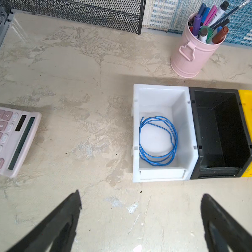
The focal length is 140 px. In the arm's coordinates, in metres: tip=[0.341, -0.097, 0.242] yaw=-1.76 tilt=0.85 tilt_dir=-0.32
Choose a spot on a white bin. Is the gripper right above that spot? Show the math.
White bin: pixel (161, 174)
Spot straight below the gripper: (123, 188)
Offset right in the image ≈ 0.074 m
Offset up in the image ≈ 0.023 m
Image right, in the arm's axes = (cos(yaw), sin(yaw)) = (cos(-1.76), sin(-1.76)) = (-0.188, -0.982)
Image up, in the arm's axes = (-sin(yaw), cos(yaw)) = (0.982, -0.188)
Move = offset right × image right + offset up × image up = 0.074 × (-0.188, -0.982) + 0.023 × (0.982, -0.188) = (0.009, -0.077) m
Goal = tip + move = (0.341, -0.097) + (0.009, -0.077) = (0.350, -0.174) m
Distance to move = √(0.009² + (-0.077)²) = 0.078 m
Lined up (within 0.02 m)? 0.078 ≥ 0.02, so no
